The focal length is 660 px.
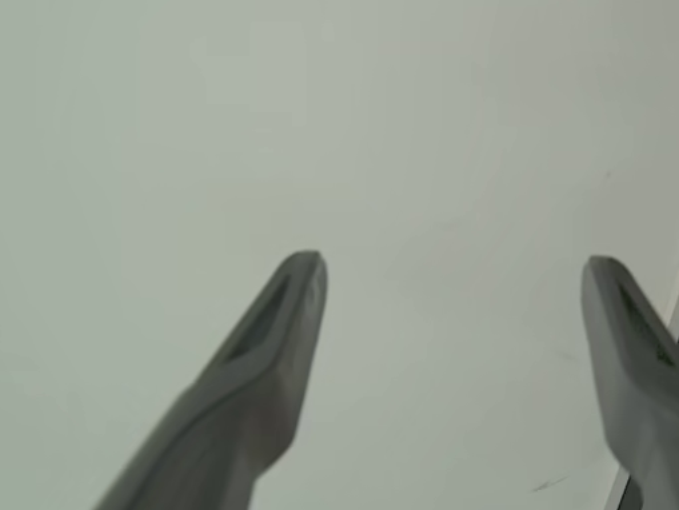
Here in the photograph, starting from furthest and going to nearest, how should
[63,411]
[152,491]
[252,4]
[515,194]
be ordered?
[63,411] → [515,194] → [252,4] → [152,491]

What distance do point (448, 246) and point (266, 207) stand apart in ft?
0.694

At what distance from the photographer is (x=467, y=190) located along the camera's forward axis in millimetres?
720

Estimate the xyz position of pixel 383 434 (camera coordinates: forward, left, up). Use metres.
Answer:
(0.939, -0.061, -0.254)

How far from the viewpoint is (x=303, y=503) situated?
1.025 meters

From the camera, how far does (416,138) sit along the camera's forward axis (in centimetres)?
68.8

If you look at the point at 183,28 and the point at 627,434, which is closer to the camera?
the point at 627,434

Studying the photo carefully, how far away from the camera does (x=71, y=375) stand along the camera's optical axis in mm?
884

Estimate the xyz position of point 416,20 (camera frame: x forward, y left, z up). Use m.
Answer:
(0.622, -0.072, 0.227)

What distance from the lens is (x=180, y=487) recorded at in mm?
75

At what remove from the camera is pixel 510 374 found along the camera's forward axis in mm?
870

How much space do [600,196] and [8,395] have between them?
77.2 cm

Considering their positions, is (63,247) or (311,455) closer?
(63,247)

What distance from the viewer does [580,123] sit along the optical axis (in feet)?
2.198

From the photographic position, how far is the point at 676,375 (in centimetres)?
7.6

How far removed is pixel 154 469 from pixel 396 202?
666mm

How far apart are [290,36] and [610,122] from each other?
1.132 ft

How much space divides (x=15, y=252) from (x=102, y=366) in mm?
178

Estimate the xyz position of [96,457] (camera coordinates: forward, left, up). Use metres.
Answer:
(0.965, 0.326, -0.274)

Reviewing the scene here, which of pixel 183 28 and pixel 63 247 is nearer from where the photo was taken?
pixel 183 28

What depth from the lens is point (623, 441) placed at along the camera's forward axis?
0.081 m

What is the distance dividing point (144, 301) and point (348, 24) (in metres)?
0.408

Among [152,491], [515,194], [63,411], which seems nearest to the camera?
[152,491]
